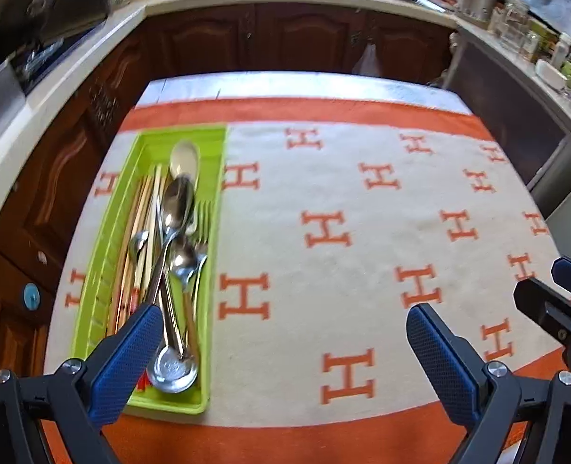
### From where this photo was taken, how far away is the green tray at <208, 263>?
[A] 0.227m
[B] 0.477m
A

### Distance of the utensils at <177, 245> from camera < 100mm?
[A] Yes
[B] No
B

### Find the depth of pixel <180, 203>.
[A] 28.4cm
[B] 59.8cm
A

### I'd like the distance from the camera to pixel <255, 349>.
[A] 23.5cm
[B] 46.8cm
A

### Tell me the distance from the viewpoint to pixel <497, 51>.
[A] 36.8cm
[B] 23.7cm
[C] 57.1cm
C

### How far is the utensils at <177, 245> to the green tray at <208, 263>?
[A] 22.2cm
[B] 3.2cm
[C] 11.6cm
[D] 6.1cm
D

